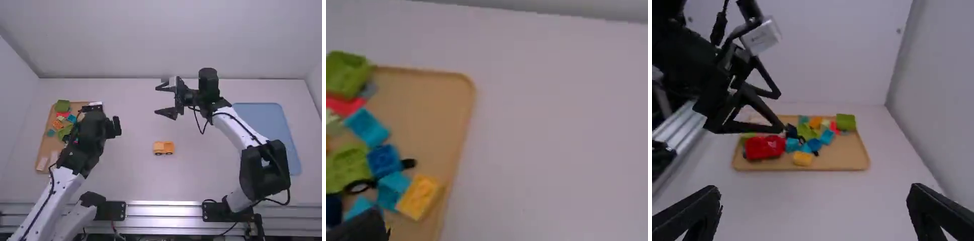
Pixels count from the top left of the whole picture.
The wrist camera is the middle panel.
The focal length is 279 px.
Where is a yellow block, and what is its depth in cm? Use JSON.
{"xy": [419, 198], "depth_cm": 31.8}
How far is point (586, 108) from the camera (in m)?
0.401
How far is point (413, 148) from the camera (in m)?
0.374
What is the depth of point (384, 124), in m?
0.393
